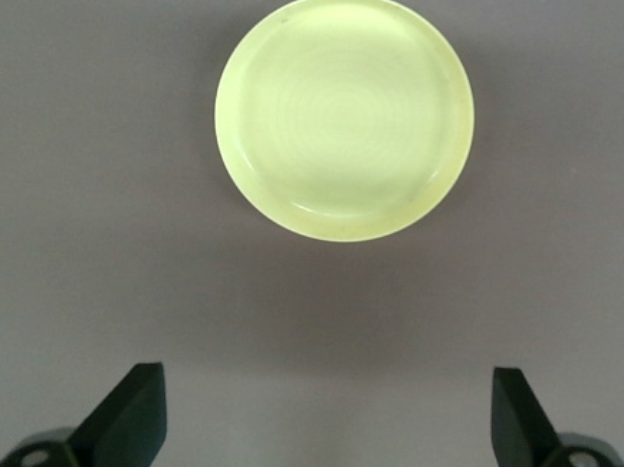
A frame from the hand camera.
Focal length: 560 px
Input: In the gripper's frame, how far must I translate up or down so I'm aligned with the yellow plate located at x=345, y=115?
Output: up: 7.5 cm
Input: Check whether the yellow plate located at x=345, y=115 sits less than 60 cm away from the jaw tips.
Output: yes
